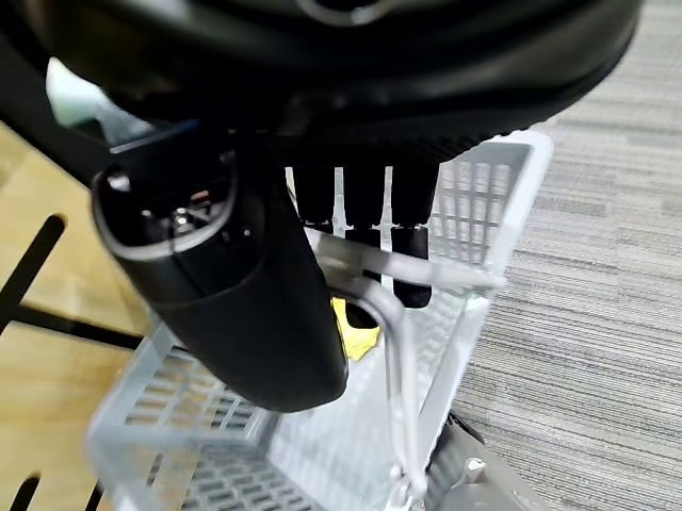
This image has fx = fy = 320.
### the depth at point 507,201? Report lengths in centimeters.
23.8 cm

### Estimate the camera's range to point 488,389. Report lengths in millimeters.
560 mm

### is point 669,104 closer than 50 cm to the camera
no

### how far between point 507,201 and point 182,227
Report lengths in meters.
0.241 m

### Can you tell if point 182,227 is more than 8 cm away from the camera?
no

